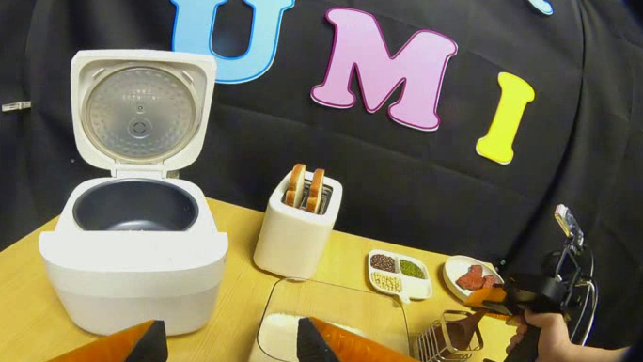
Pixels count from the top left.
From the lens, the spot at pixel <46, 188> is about 0.666 m away.
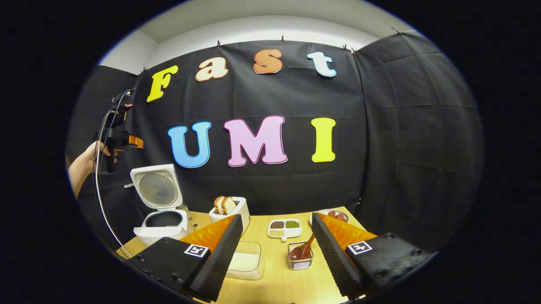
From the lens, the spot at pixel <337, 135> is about 0.863 m away.
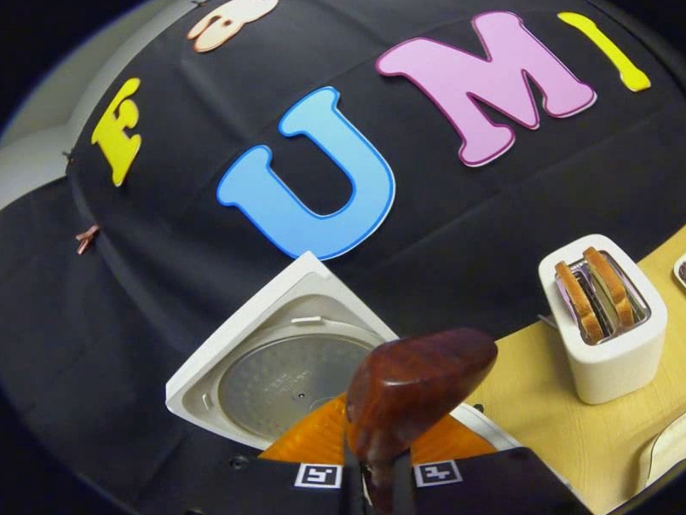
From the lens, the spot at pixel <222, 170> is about 0.485 m away.
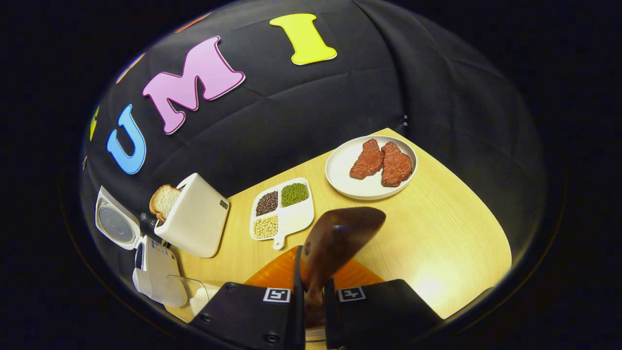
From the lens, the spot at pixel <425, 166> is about 0.264 m away.
